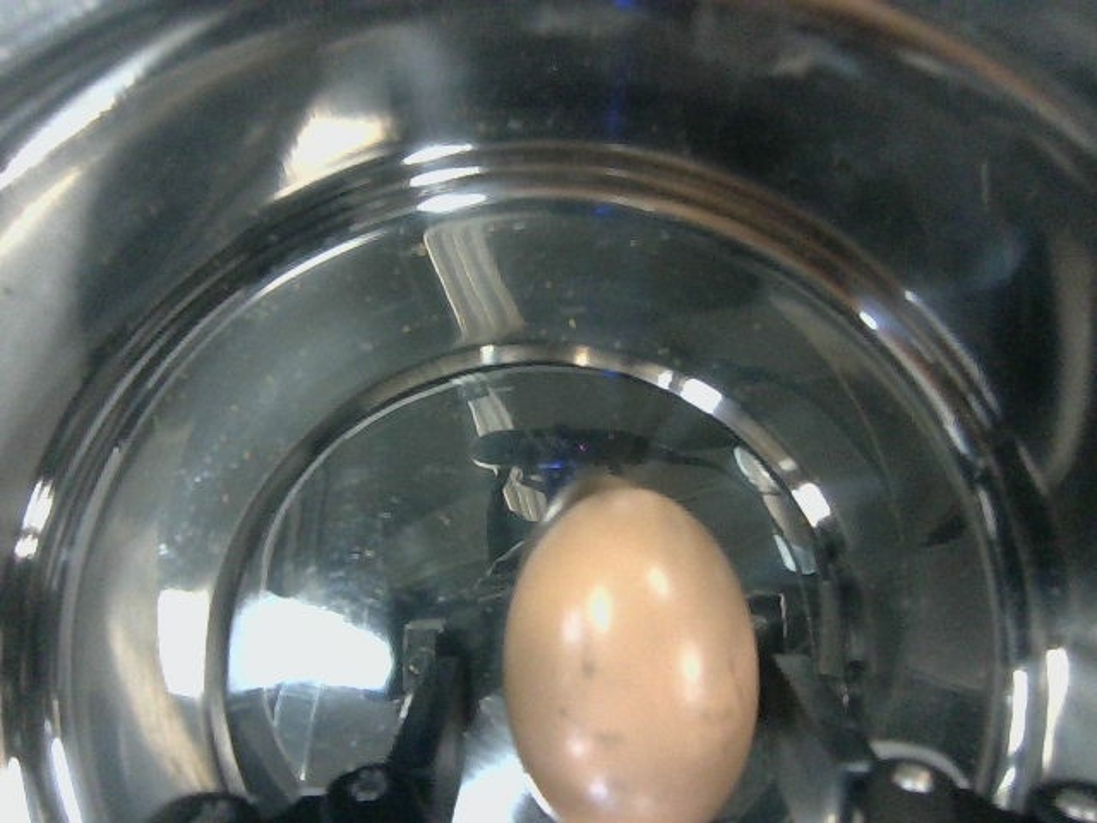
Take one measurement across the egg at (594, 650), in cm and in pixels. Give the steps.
True size: about 4.9 cm
Edge pixels: (503, 650), (756, 650)
Size in pixels = 756 - 503 = 253 px
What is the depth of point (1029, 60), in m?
0.123
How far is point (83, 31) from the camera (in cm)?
11.9
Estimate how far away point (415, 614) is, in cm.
17.0
